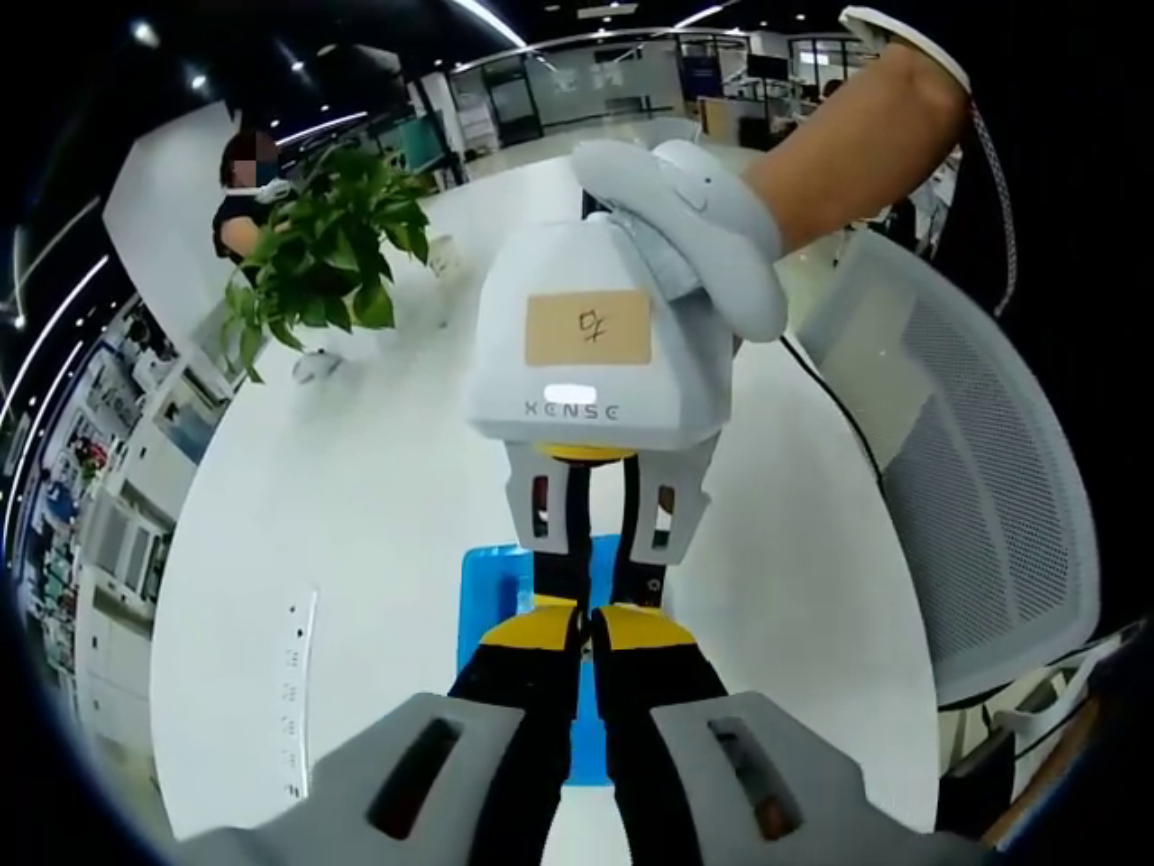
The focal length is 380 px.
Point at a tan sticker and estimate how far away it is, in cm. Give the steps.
Location: (599, 329)
Opposite edges: (527, 328), (650, 328)
Size in pixels = 650 - 527 = 123 px
Actual size ≈ 2.4 cm
Depth = focal length * actual size / size in pixels = 380 * 2.4 / 123 = 7.4 cm
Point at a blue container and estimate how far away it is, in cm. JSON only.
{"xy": [494, 572], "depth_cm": 28.0}
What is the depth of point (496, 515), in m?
0.338
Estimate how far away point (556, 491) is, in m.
0.155
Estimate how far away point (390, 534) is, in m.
0.345
